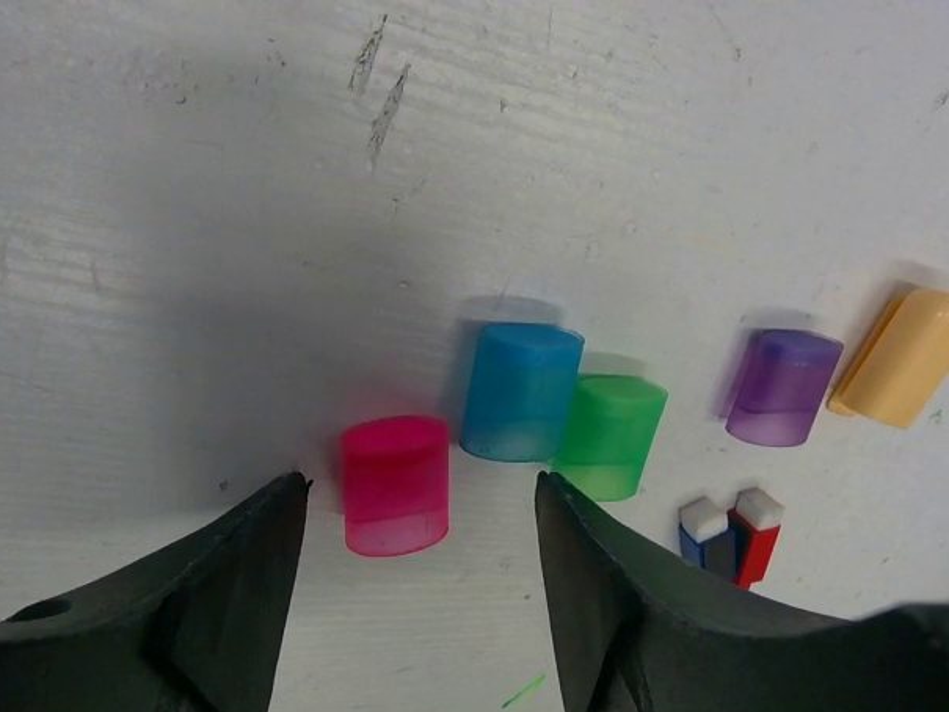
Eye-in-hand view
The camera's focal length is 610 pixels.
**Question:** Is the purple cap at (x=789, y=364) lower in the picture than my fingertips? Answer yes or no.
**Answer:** No.

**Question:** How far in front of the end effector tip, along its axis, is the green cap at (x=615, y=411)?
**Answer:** 1.5 centimeters ahead.

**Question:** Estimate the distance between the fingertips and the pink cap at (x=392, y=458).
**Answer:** I'd put it at 1.1 centimeters.

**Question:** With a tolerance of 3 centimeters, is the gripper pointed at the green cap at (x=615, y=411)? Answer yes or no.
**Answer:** No.

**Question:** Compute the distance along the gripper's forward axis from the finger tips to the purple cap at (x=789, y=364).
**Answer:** Looks like 3.1 centimeters.

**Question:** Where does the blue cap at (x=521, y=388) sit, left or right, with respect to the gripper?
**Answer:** Looks like right.

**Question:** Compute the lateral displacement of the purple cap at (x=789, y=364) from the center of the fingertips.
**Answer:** 9.8 centimeters right, more or less.

